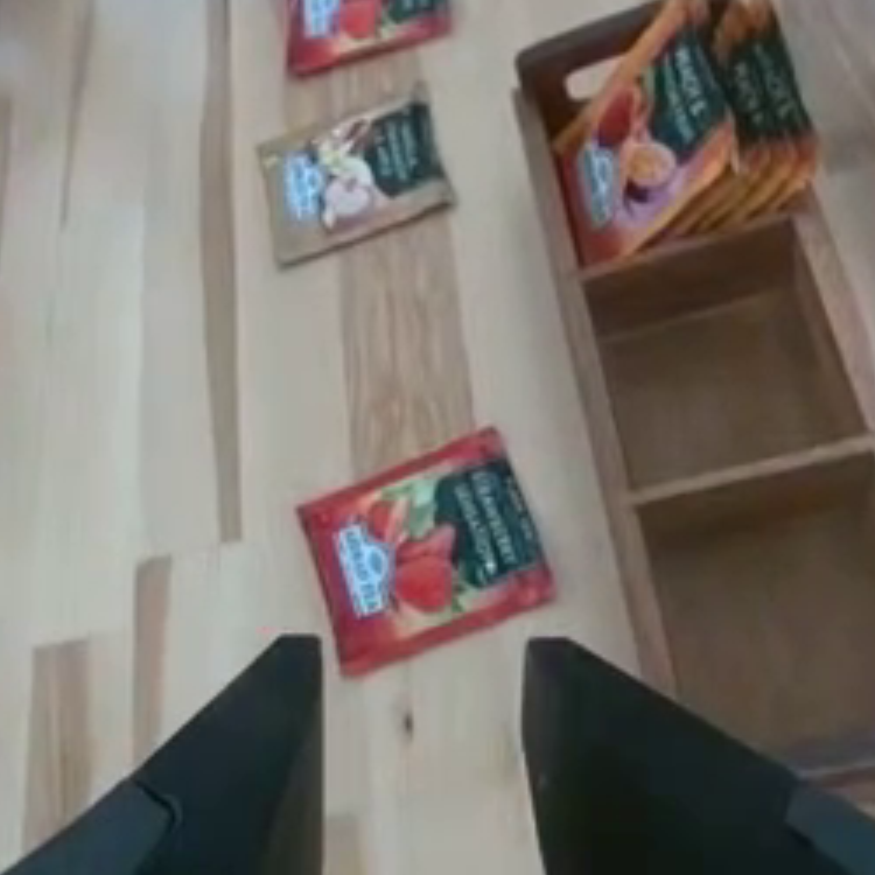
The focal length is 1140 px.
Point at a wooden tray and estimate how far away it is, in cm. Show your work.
Location: (796, 607)
Edges: (601, 469), (872, 374)
Size in the image = √((872 - 601)² + (469 - 374)²) = 287 px
Real size ≈ 7.5 cm
Distance from the camera = focal length × real size / size in the image = 1140 × 7.5 / 287 = 29.8 cm
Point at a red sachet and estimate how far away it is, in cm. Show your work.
Location: (425, 537)
Edges: (323, 590), (525, 512)
Size in the image = √((525 - 323)² + (590 - 512)²) = 217 px
Real size ≈ 7.3 cm
Distance from the camera = focal length × real size / size in the image = 1140 × 7.3 / 217 = 38.4 cm
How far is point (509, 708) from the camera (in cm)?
35.1
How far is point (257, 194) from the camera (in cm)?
48.0
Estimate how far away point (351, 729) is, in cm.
36.7
